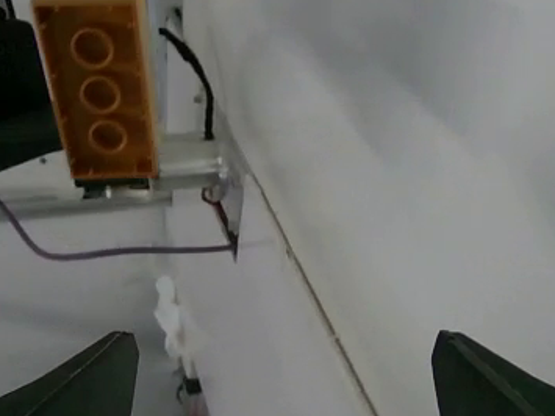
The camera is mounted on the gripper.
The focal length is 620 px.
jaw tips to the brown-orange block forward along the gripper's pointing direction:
9.8 cm.
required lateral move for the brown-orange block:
Left.
